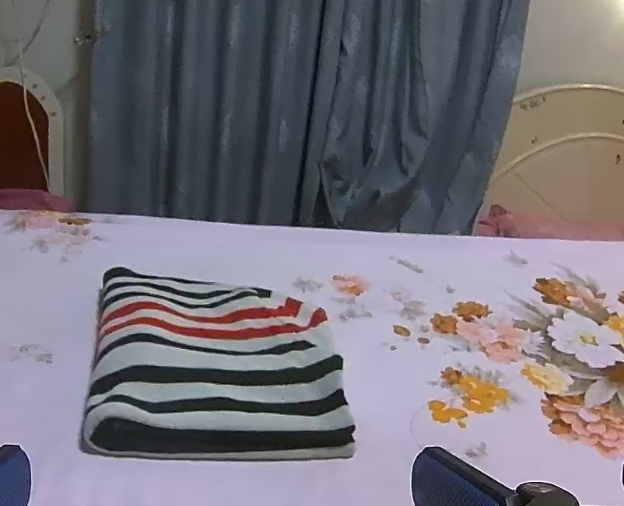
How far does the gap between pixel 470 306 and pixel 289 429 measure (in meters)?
0.414

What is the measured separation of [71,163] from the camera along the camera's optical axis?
1865mm

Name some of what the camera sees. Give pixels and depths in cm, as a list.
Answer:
- small striped garment [216, 373]: 49.0 cm
- cream headboard [613, 170]: 223.8 cm

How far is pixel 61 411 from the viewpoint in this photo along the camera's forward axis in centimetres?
45.0

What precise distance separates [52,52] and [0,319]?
152.4 centimetres

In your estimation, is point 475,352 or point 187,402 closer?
point 187,402

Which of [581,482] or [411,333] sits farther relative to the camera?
[411,333]

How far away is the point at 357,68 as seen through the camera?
6.271ft

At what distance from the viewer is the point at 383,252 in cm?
93.1

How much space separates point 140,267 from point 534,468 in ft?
1.770

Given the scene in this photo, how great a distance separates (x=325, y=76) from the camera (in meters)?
1.879

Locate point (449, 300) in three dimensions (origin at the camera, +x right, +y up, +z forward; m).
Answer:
(0.192, -0.063, 0.797)

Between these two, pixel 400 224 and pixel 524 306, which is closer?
pixel 524 306

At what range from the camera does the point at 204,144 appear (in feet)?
6.249

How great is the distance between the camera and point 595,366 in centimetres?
66.3

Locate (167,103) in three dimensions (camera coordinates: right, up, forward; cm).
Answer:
(-46.2, 50.0, 184.3)

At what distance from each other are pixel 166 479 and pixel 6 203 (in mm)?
1668

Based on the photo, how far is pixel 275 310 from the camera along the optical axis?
622mm
